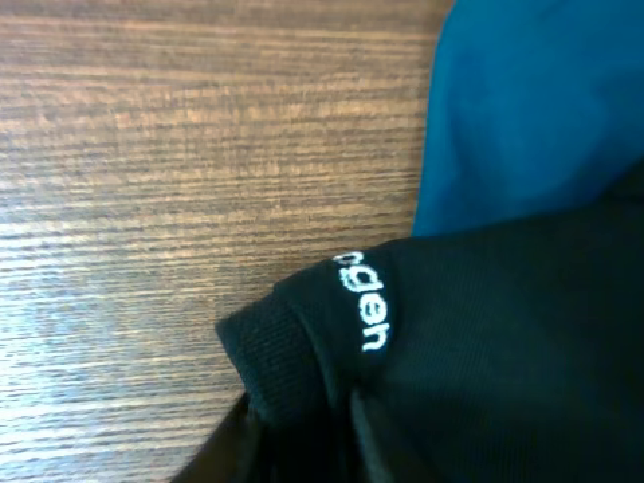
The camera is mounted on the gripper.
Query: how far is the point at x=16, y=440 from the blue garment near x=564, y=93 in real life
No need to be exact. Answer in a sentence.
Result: The segment joining the blue garment near x=564, y=93 and the point at x=16, y=440 has a length of 0.16m.
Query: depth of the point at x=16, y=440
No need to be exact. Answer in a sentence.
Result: Seen from the camera, the point at x=16, y=440 lies at a depth of 0.10m.
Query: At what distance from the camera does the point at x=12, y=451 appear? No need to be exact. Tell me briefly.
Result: The point at x=12, y=451 sits 0.10m from the camera.
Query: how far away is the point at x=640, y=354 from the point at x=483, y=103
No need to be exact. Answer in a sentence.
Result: From the point at x=483, y=103 to the point at x=640, y=354 it is 0.07m.
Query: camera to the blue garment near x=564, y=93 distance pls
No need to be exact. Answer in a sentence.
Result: From the lens, the blue garment near x=564, y=93 is about 0.12m away.
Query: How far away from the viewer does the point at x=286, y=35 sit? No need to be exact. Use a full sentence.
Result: The camera's distance to the point at x=286, y=35 comes out to 0.12m.
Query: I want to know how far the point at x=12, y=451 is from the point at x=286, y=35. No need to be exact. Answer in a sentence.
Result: From the point at x=12, y=451 to the point at x=286, y=35 it is 0.12m.
